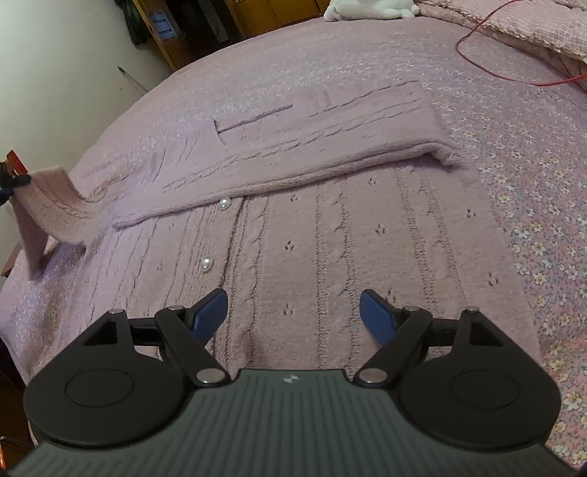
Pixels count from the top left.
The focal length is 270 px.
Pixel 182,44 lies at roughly 99.7 inches from the camera.
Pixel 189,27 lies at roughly 103.5 inches from the camera.
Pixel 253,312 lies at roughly 7.2 inches from the camera.
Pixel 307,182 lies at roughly 9.6 inches from the camera.
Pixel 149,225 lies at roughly 11.6 inches from the camera.
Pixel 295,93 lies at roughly 15.8 inches from the camera.
